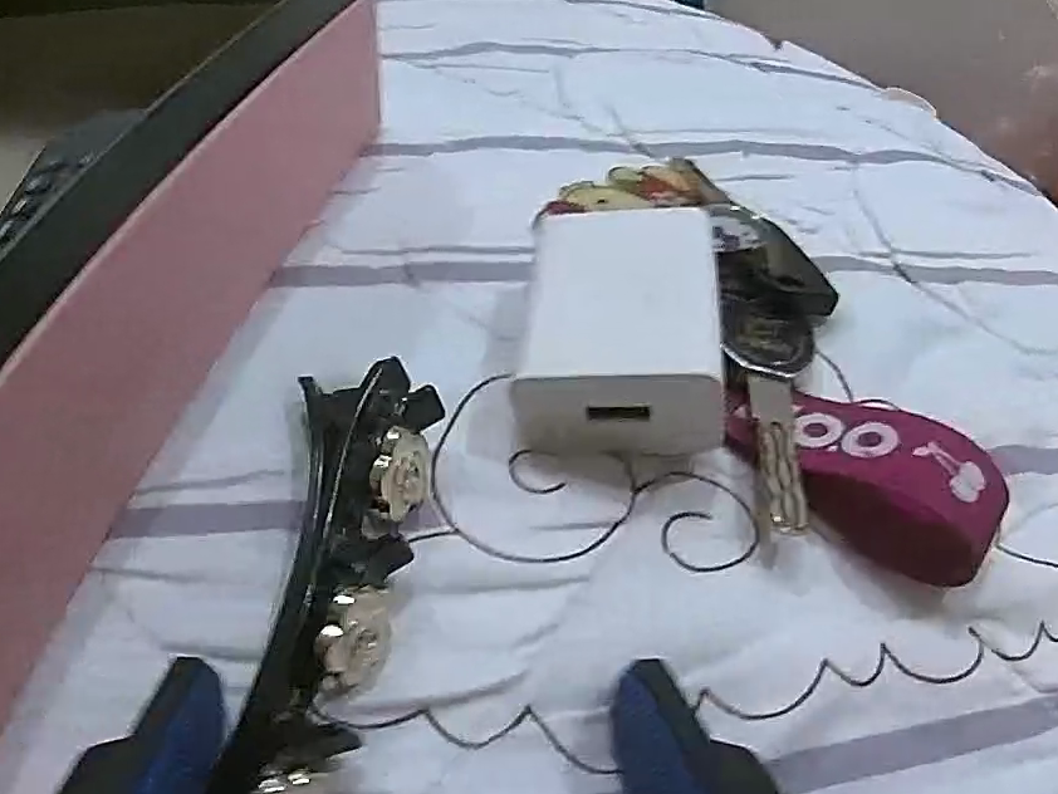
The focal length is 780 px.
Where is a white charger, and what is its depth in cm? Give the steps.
Position in the image: (620, 358)
Endpoints: (524, 337), (719, 329)
Span in pixels = √((719 - 524)² + (337 - 329)²) = 195 px
Real span ≈ 3.6 cm
Distance = focal length × real span / span in pixels = 780 × 3.6 / 195 = 14.4 cm
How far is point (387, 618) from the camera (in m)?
0.125
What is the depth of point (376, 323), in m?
0.170
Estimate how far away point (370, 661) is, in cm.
12.2
